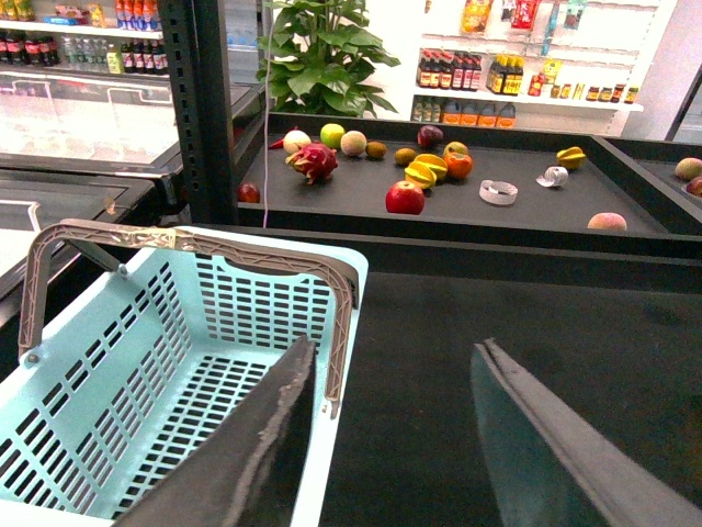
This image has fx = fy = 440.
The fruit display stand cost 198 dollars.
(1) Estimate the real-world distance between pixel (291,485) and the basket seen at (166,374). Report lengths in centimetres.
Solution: 57.0 cm
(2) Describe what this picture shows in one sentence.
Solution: A gripper's two blurry fingers reach over a dark surface beside a light mint plastic basket, with fruit on a black display stand and shelves of bottles in the background.
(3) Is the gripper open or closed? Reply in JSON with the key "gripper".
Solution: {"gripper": "open"}
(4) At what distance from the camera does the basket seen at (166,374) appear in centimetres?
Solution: 58.6 cm
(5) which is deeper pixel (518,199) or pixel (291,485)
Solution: pixel (518,199)
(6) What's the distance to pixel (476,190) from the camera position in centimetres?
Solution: 127.8 cm
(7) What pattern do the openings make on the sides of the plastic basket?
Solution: Rows of narrow slots
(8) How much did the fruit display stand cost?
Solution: The fruit display stand cost 198 dollars.
